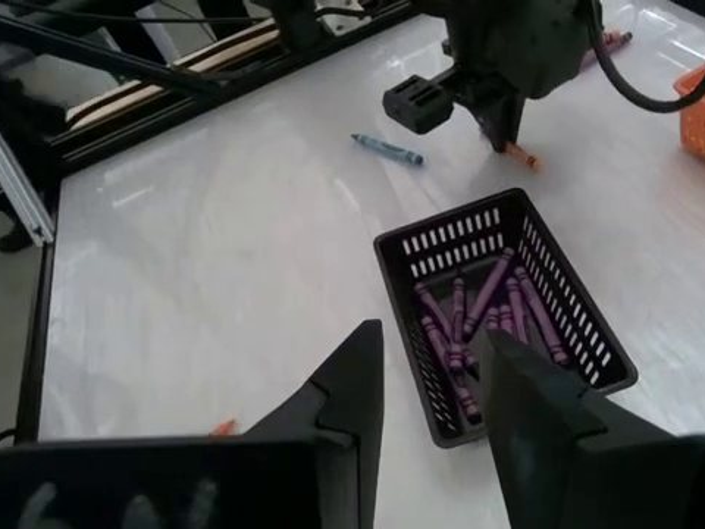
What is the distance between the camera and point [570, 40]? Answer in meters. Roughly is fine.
0.30 meters from the camera.
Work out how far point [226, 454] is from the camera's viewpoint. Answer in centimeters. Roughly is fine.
Point [226, 454] sits about 4 centimeters away.
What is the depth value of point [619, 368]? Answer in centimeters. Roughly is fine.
The depth is 24 centimeters.
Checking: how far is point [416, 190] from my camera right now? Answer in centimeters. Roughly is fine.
Maybe 44 centimeters.
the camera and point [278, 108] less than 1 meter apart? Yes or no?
yes
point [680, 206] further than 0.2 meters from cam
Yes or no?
yes
